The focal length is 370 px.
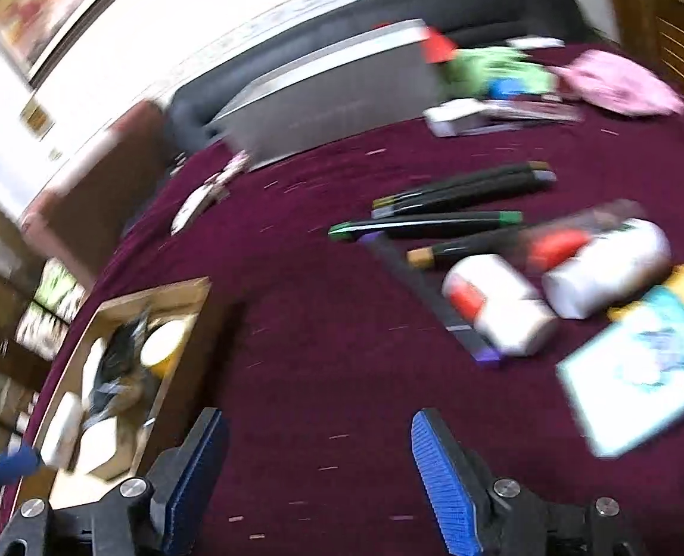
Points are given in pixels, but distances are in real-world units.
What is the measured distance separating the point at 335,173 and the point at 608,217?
279mm

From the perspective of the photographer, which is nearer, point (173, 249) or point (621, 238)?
point (621, 238)

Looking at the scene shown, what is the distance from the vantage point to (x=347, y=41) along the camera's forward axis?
485mm

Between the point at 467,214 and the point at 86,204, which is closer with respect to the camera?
the point at 467,214

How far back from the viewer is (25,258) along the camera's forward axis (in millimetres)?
2223

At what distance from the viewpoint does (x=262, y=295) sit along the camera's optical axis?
30.3cm

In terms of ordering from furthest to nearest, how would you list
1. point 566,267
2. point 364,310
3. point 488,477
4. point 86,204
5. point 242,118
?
1. point 86,204
2. point 242,118
3. point 364,310
4. point 566,267
5. point 488,477

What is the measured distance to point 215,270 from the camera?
14.29 inches

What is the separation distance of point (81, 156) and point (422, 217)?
1.510 meters

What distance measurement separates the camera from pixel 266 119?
424 millimetres

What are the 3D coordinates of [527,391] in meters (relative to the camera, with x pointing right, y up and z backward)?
(0.097, -0.055, -0.166)

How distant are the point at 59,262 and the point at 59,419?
3.961 feet

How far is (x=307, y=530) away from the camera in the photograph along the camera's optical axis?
159 mm

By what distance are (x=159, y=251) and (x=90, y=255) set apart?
1.025m

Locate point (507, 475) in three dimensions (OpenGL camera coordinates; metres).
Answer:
(0.080, -0.089, -0.141)

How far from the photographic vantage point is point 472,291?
0.189 m

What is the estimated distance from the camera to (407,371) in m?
0.204

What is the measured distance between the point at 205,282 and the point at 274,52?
1313 millimetres

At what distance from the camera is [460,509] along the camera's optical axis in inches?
2.59

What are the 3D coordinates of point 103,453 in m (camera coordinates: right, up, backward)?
(-0.184, -0.130, -0.216)

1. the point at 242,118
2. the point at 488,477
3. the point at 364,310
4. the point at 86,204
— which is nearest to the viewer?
the point at 488,477

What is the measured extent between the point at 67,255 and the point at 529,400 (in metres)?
1.467
